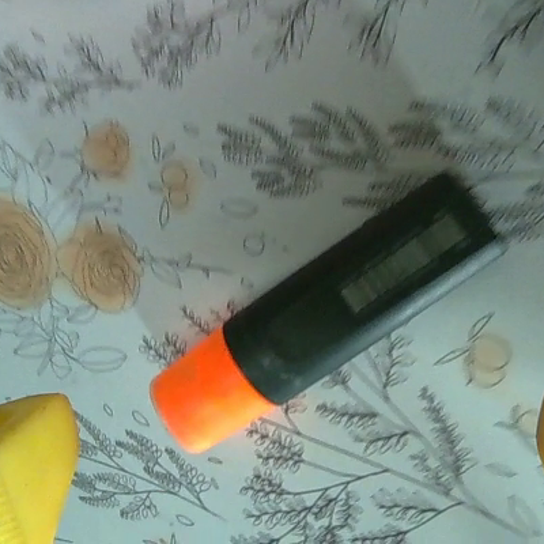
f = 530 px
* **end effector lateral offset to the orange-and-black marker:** Right by 0.5 centimetres.
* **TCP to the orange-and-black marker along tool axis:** 4.1 centimetres.
